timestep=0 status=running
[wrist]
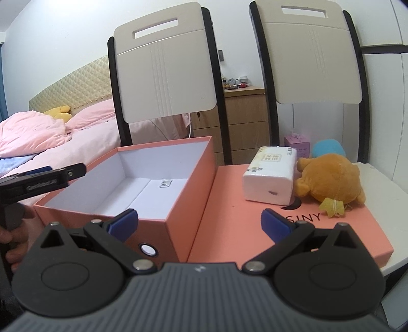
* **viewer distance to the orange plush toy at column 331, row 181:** 0.241m
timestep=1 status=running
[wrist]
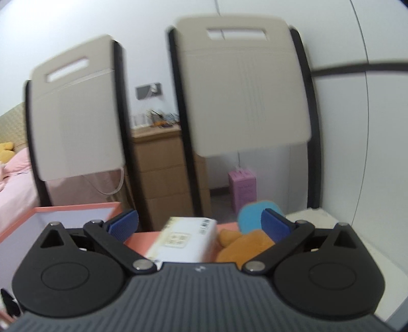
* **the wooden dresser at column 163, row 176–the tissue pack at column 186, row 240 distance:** 0.659m
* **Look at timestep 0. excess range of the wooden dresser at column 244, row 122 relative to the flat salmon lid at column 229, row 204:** 0.612m
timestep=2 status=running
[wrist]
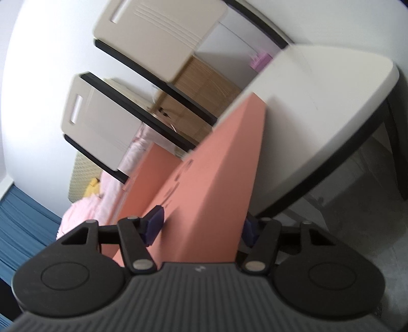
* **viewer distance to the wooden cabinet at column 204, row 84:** 0.973m
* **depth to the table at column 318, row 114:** 0.200m
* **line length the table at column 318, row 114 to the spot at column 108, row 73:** 1.584m
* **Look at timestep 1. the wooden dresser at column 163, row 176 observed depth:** 0.911m
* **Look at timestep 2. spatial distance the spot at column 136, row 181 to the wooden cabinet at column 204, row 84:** 0.722m
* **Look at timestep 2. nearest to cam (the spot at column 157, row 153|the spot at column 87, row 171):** the spot at column 157, row 153
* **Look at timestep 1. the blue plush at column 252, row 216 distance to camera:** 0.302m
